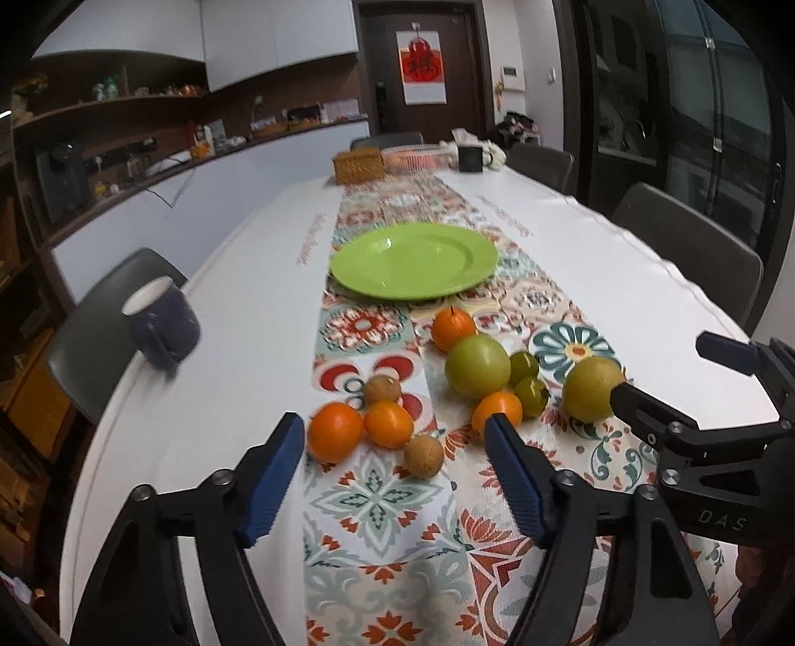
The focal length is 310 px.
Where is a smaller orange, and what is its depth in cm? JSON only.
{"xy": [387, 422], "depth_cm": 19.6}
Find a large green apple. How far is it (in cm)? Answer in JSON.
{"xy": [478, 364], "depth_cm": 20.4}
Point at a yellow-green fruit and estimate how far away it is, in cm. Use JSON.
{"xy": [589, 384], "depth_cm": 17.7}
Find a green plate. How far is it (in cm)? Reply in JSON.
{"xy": [418, 261], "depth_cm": 40.5}
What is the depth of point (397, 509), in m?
0.17
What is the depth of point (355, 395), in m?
0.25
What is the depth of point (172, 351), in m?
0.29
